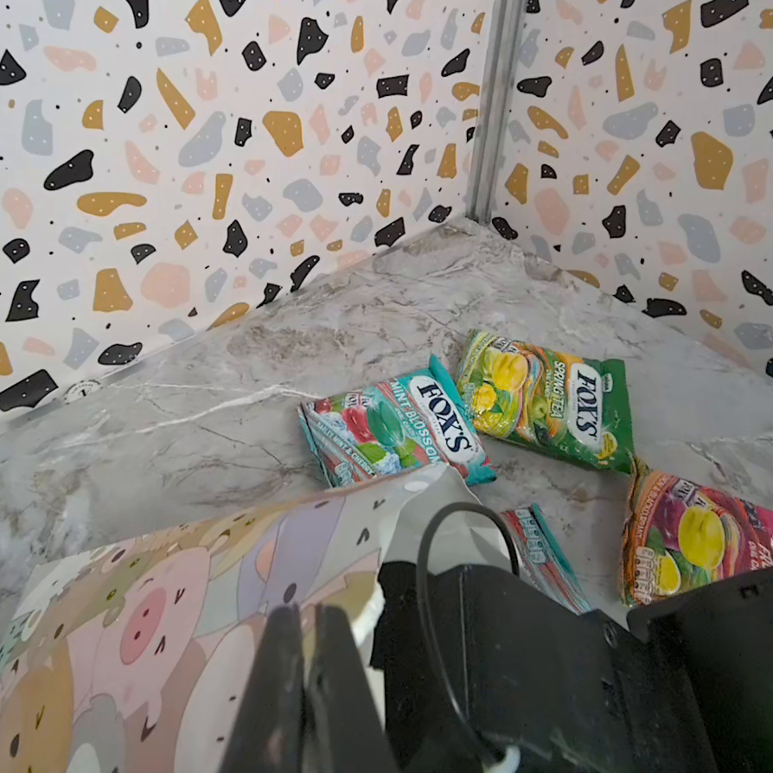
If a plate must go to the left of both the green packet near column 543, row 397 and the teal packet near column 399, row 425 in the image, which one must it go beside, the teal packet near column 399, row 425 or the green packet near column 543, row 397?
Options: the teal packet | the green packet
the teal packet
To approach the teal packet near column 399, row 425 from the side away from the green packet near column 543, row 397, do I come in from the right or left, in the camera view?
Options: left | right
left
